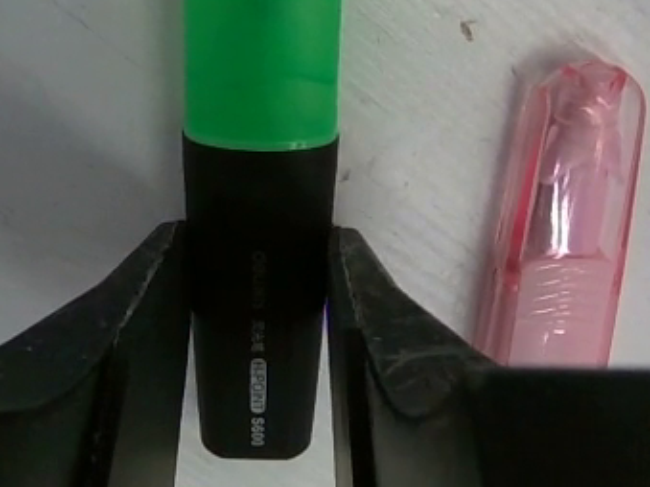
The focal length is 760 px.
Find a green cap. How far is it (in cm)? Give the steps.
Pixel: (261, 2)
Edge pixels: (186, 47), (338, 47)
Apparent size = 338 - 186 = 152 px
Actual size ≈ 2.5 cm
Distance from the camera = focal length * actual size / apparent size = 760 * 2.5 / 152 = 12.5 cm
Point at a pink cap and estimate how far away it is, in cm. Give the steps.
Pixel: (547, 313)
Edge pixels: (505, 205), (628, 226)
Apparent size = sqrt((628 - 505)^2 + (226 - 205)^2) = 125 px
Actual size ≈ 2.3 cm
Distance from the camera = focal length * actual size / apparent size = 760 * 2.3 / 125 = 14.0 cm
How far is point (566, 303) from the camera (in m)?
0.147
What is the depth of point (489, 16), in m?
0.136
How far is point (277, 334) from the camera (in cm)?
14.2
